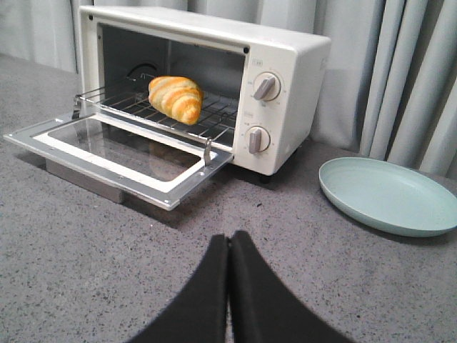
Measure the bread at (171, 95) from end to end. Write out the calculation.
Actual size ≈ 9.0 cm
Opposite edges: (148, 87), (201, 106)
Size in the image = √((201 − 148)² + (106 − 87)²) = 56 px
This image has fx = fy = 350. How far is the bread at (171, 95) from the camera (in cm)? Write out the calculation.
Depth = focal length × actual size / size in the image = 350 × 9.0 / 56 = 56.2 cm
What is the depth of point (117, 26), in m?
0.55
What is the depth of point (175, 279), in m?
0.34
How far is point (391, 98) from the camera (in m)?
0.65
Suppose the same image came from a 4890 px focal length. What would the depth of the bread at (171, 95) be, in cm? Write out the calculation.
Depth = focal length × actual size / size in the image = 4890 × 9.0 / 56 = 785.9 cm
